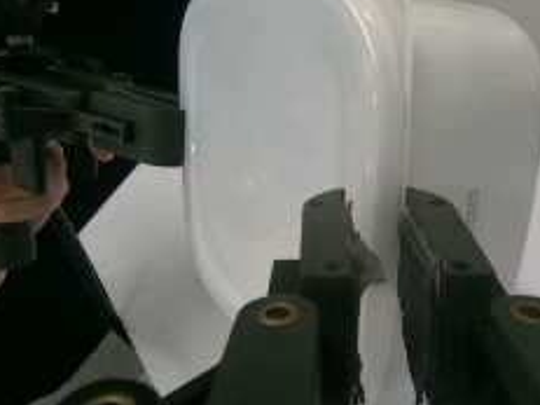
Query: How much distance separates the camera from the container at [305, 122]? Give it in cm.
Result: 13.6 cm
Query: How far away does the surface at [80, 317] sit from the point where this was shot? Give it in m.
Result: 1.429 m
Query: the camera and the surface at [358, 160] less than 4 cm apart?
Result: no
